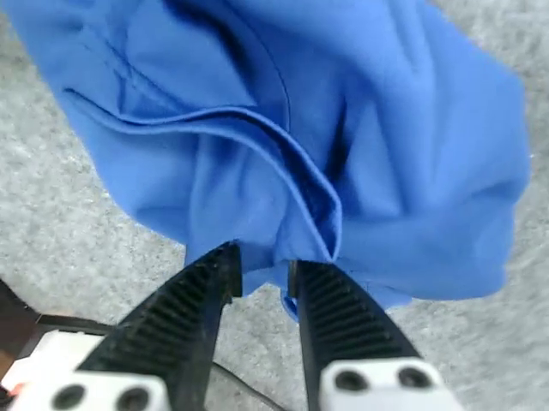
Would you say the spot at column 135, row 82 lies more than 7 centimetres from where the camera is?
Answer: Yep.
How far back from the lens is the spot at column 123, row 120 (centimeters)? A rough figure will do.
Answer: ~12 centimetres.
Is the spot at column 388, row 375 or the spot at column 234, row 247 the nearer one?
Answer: The spot at column 388, row 375.
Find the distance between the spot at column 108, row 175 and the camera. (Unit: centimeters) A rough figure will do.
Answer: ~14 centimetres.
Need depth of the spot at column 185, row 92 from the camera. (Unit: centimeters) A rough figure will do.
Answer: ~12 centimetres.
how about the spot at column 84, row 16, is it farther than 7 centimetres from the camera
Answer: Yep.
